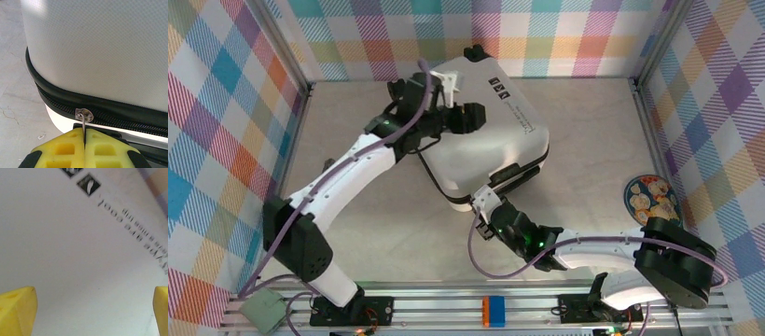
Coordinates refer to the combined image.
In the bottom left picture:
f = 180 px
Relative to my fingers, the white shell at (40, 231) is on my left.
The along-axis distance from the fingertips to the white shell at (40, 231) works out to 7.7 cm.
